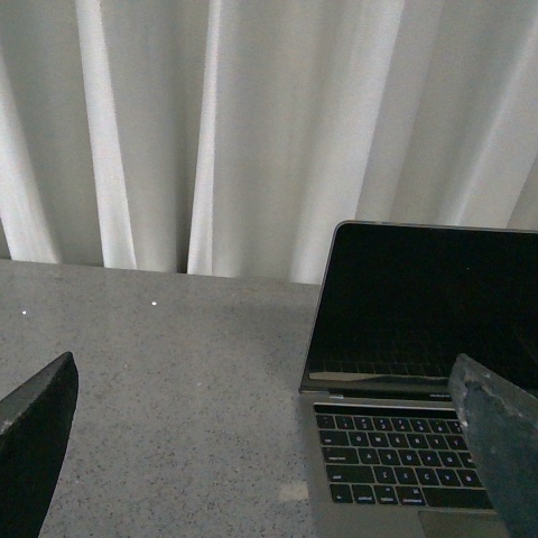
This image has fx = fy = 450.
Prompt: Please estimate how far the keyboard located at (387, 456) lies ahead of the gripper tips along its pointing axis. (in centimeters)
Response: 19.4 cm

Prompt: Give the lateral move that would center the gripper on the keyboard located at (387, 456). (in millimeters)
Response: right by 148 mm

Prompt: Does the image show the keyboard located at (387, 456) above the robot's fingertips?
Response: no

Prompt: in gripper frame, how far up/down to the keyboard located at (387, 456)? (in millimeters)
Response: down by 280 mm

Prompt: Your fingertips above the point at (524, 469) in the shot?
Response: yes

